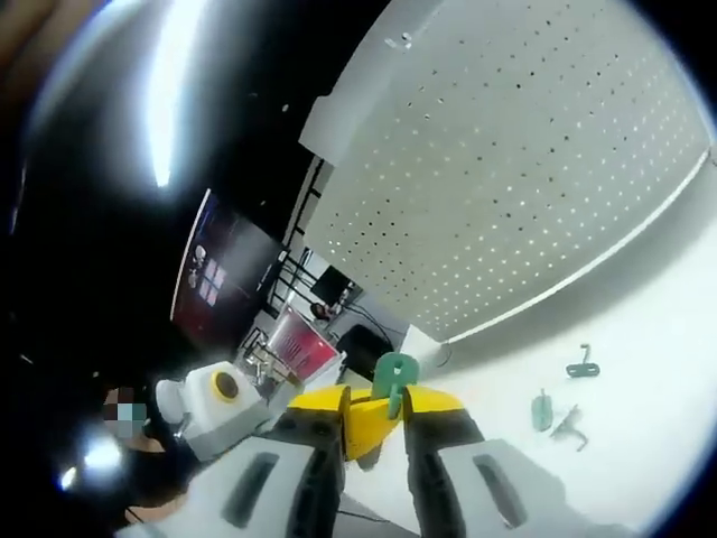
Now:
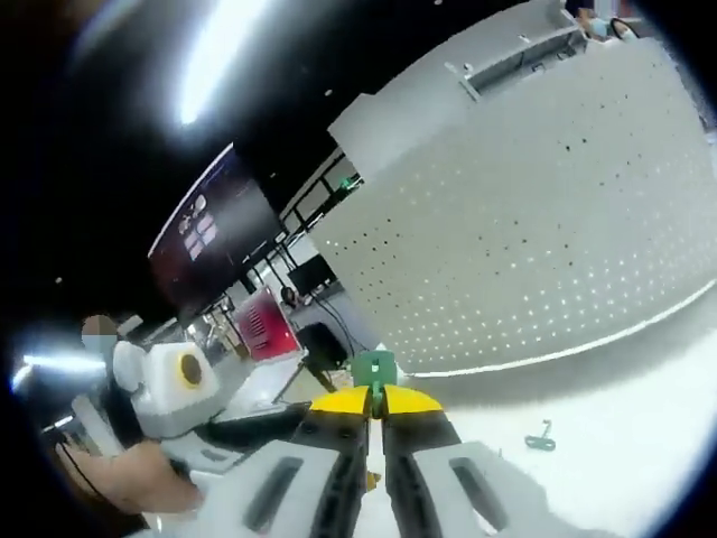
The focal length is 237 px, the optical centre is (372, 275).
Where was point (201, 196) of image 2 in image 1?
[198, 247]
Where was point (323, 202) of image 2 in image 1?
hidden
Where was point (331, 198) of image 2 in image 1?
hidden
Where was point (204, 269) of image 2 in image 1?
[224, 310]
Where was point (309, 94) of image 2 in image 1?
[267, 118]
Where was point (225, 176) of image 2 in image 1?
[213, 222]
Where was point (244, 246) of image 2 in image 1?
[255, 276]
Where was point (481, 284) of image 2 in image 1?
[471, 230]
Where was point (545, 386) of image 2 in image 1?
[572, 311]
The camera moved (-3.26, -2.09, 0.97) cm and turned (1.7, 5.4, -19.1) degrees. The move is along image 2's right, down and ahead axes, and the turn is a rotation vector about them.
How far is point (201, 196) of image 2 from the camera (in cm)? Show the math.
In image 1: (198, 247)
Lens distortion: too large to triangulate
Depth by eye ≈ 56.4 cm
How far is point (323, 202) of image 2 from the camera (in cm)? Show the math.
In image 1: hidden, so can't triangulate
Depth by eye ≈ 422.1 cm
